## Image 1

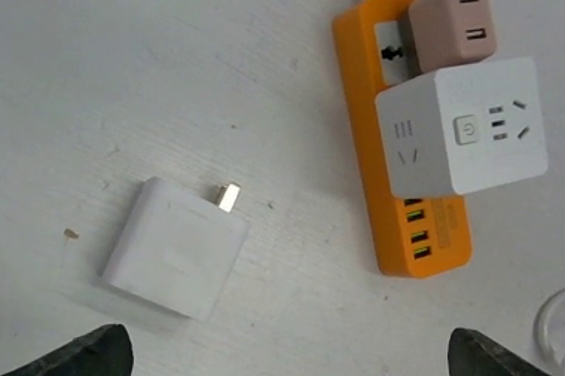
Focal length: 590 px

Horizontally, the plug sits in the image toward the right.
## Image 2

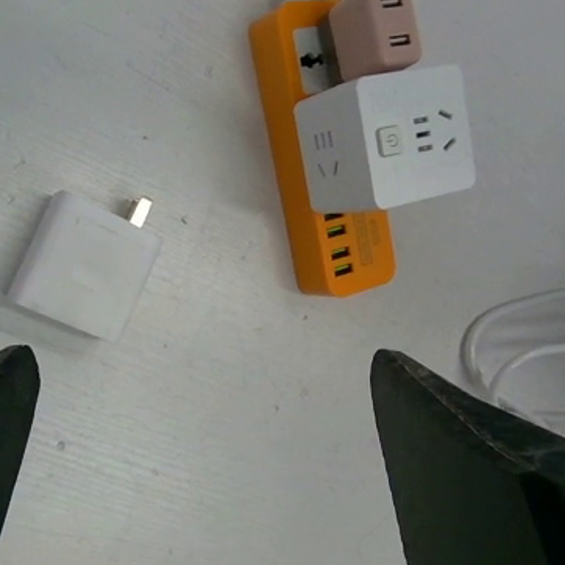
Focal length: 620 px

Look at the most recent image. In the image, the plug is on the right.
